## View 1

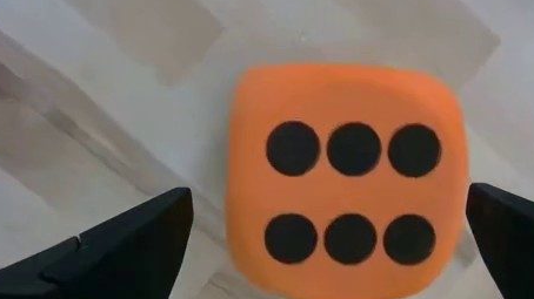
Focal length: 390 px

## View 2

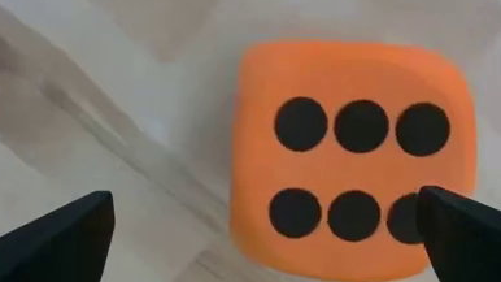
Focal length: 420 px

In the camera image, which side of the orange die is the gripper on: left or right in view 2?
left
